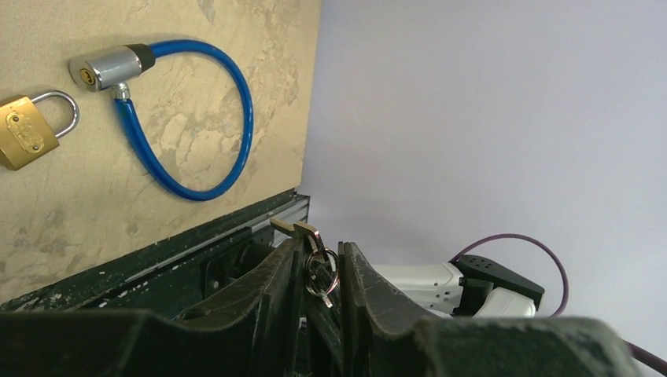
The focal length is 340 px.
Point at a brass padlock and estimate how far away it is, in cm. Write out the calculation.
Pixel: (28, 137)
Opposite edges: (32, 97), (42, 155)
Apparent size = sqrt((42 - 32)^2 + (155 - 97)^2) = 59 px
True size ≈ 3.7 cm
Distance from the camera = focal length * true size / apparent size = 340 * 3.7 / 59 = 21.3 cm
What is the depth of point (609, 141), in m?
0.609
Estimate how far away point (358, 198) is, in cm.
74.9
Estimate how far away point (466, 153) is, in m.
0.675
